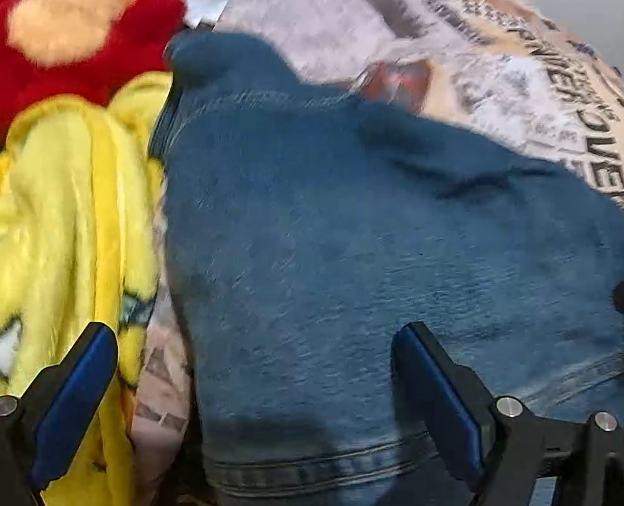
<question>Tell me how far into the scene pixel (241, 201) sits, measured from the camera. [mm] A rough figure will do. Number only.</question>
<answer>131</answer>
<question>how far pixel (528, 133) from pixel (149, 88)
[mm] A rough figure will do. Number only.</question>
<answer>332</answer>
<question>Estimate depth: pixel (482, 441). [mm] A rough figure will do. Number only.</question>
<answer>69</answer>
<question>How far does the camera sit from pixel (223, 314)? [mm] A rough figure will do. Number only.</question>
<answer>117</answer>
